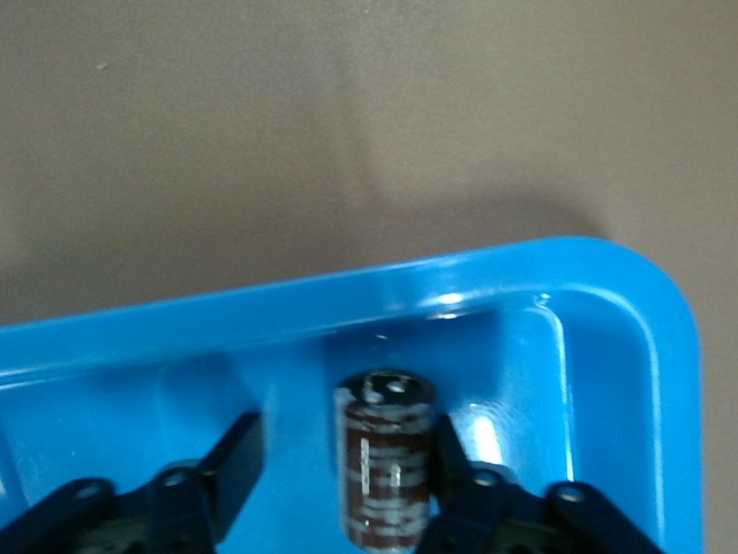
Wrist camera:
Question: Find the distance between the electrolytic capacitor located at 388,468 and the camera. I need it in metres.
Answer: 0.121 m

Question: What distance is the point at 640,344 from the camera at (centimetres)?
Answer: 11.6 cm

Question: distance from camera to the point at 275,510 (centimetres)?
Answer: 15.6 cm

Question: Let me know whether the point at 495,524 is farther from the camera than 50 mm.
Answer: yep

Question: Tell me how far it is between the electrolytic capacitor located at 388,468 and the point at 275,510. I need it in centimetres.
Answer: 6.0 cm

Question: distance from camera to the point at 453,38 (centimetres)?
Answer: 12.8 cm

